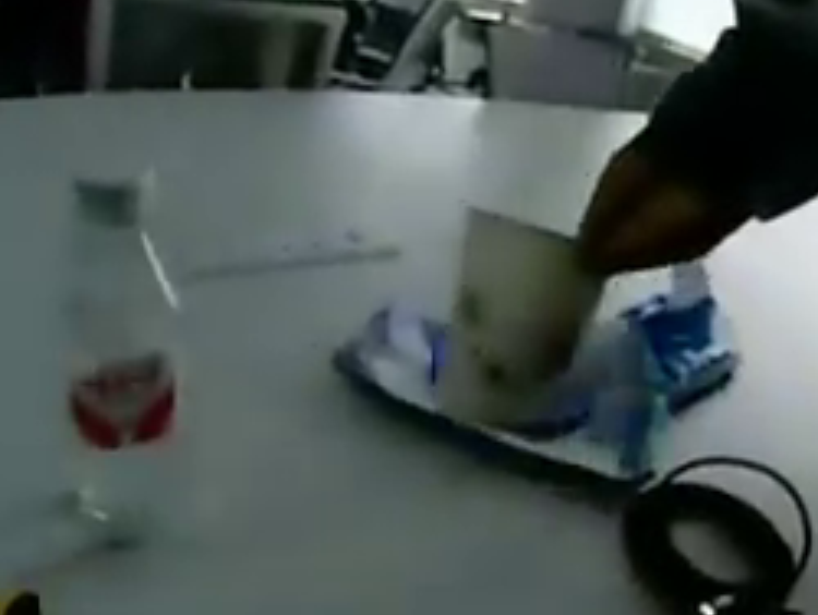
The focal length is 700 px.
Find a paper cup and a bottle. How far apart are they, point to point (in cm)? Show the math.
Paper cup: at (521, 302), depth: about 26.9 cm
Bottle: at (122, 302), depth: about 24.2 cm
Offset in the image plane: about 15.3 cm
Depth offset = 26.9 - 24.2 = 2.7 cm
Distance = sqrt(offset in the image plane^2 + depth offset^2) = sqrt(15.3^2 + 2.7^2) = 15.5 cm
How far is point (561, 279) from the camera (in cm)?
26.7
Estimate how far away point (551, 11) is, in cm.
337.6
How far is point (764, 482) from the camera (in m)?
0.411
